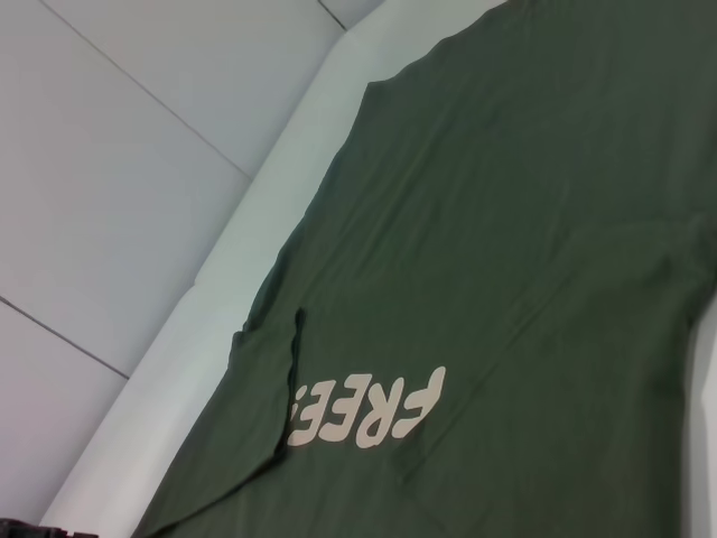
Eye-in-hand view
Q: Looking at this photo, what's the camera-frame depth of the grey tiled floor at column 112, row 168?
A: Approximately 39.6 inches.
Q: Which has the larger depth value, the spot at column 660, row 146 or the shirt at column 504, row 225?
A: The shirt at column 504, row 225 is farther.
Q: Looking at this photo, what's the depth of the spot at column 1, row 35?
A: It's roughly 36.9 inches from the lens.
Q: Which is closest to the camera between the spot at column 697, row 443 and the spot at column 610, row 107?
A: The spot at column 697, row 443 is in front.
